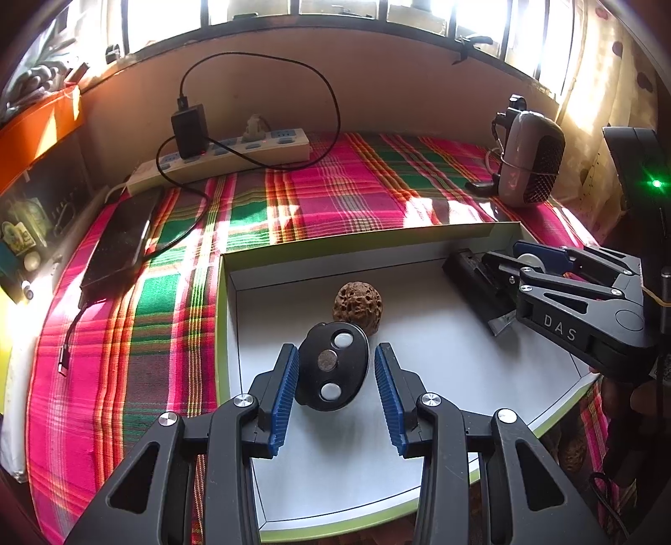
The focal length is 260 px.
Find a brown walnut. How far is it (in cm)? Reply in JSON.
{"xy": [358, 302], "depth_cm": 13.3}
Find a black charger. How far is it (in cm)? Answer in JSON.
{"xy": [189, 131], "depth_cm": 24.4}
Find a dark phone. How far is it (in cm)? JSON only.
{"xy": [119, 239], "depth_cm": 18.6}
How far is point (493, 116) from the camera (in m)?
0.390
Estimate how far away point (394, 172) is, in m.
0.294
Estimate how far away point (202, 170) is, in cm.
26.7
